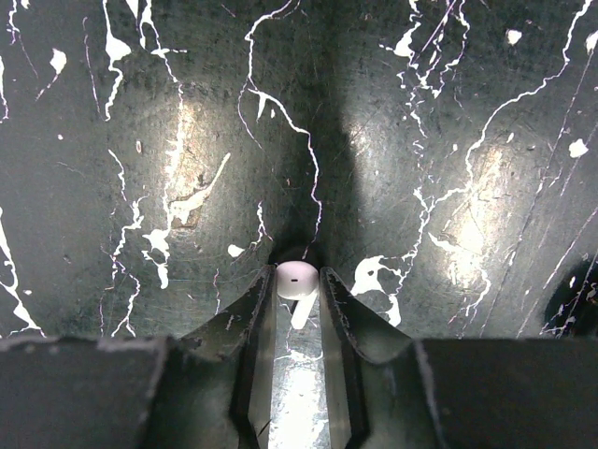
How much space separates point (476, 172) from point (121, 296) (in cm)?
15.4

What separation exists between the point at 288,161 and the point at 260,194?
0.054 feet

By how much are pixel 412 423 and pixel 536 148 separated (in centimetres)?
13.0

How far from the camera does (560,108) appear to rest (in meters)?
0.13

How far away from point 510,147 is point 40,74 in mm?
170

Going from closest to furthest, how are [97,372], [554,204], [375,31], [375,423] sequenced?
[97,372] → [375,423] → [375,31] → [554,204]

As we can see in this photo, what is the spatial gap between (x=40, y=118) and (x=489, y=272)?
0.18 meters

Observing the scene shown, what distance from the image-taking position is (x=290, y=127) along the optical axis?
0.13 m

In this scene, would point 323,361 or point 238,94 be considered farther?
point 323,361

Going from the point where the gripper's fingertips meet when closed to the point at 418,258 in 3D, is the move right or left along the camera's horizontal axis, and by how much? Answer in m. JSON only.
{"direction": "right", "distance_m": 0.049}

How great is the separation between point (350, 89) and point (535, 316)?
5.00 inches

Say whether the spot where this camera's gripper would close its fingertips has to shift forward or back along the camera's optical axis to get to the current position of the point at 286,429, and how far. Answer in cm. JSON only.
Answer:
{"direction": "forward", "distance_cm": 3.3}

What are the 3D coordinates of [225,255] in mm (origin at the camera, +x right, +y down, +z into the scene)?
(-31, 11, 149)

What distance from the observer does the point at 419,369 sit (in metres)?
0.04

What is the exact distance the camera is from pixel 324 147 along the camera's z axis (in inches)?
5.30

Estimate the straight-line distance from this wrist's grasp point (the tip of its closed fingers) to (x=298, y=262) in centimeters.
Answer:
0.6

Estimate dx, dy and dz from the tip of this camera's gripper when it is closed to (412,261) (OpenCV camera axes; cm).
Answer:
(4.7, -0.6, 0.1)

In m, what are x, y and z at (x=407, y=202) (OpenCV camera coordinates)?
(0.041, -0.010, 0.142)

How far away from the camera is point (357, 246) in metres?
0.15

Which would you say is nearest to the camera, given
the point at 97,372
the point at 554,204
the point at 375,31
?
the point at 97,372

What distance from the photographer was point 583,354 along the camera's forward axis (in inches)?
1.30

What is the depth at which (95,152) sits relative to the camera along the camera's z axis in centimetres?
13.5

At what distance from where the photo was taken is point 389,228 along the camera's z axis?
5.74 inches

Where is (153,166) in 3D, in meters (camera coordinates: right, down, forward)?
(-0.056, -0.023, 0.137)

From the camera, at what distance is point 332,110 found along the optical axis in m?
0.13

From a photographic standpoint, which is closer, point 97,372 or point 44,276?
point 97,372

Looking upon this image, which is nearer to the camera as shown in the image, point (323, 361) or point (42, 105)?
point (42, 105)
